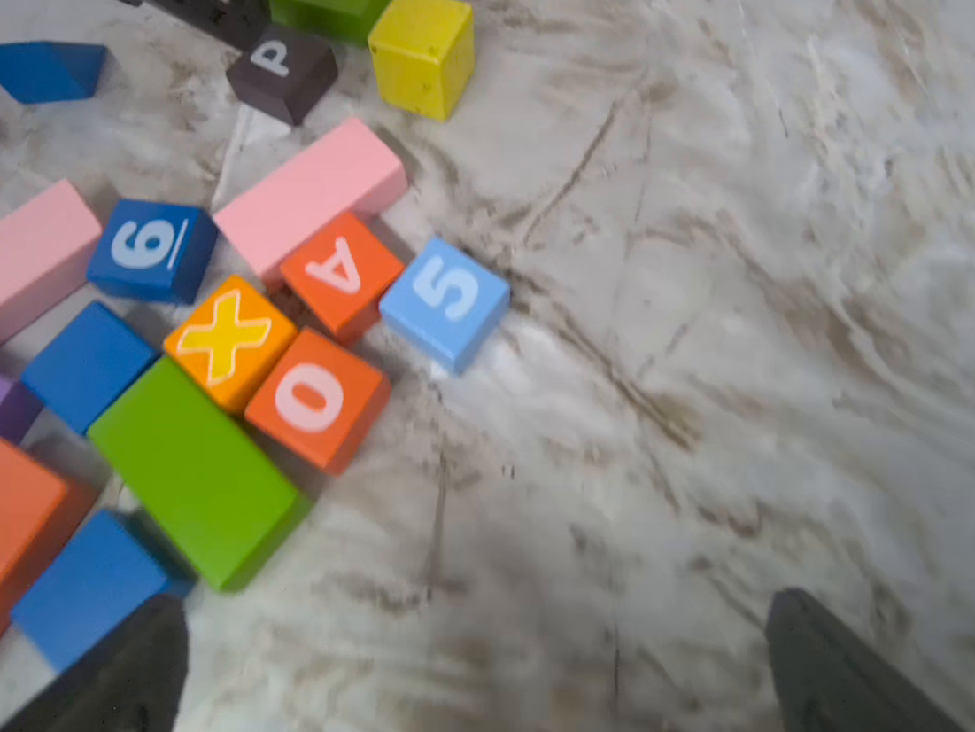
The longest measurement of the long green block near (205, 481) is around 6.1 cm.
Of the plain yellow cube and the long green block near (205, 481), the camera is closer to the long green block.
